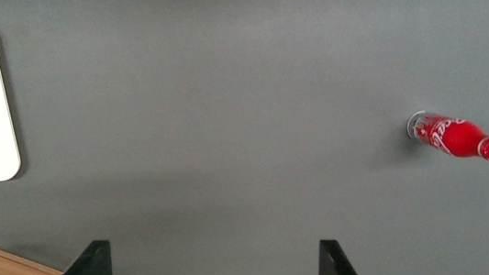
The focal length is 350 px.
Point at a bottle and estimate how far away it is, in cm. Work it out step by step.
Position in the image: (459, 137)
Opposite edges: (453, 155), (465, 120)
Apparent size = sqrt((465 - 453)^2 + (155 - 120)^2) = 37 px
Actual size ≈ 5.0 cm
Depth = focal length * actual size / apparent size = 350 * 5.0 / 37 = 47.3 cm
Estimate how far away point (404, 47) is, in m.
0.572
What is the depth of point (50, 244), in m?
0.621
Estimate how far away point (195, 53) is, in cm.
57.3
